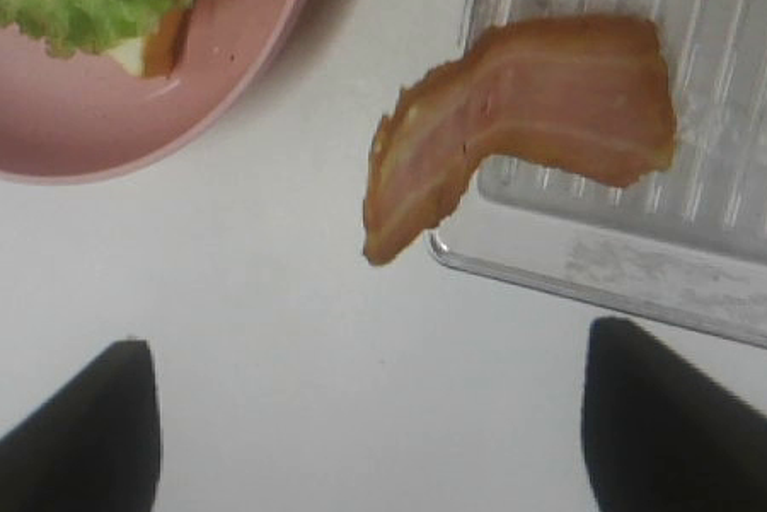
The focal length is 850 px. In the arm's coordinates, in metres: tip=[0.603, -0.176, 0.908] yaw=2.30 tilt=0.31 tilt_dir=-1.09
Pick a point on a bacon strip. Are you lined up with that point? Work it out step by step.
Bacon strip: at (561, 93)
Where the gripper would land: (474, 170)
Offset right in the image ≈ 0.018 m
Offset up in the image ≈ 0.014 m
Image right, in the arm's axes = (cos(yaw), sin(yaw)) = (cos(2.30), sin(2.30)) = (-0.666, 0.746)
Image up, in the arm's axes = (-sin(yaw), cos(yaw)) = (-0.746, -0.666)
Move = offset right · image right + offset up · image up = 0.018 · (-0.666, 0.746) + 0.014 · (-0.746, -0.666) = (-0.022, 0.004) m
New position = tip + move = (0.603, -0.176) + (-0.022, 0.004) = (0.581, -0.172) m
Length of the move = √((-0.022)² + 0.004²) = 0.022 m
Lined up (within 0.02 m)? 0.022 ≥ 0.02, so no
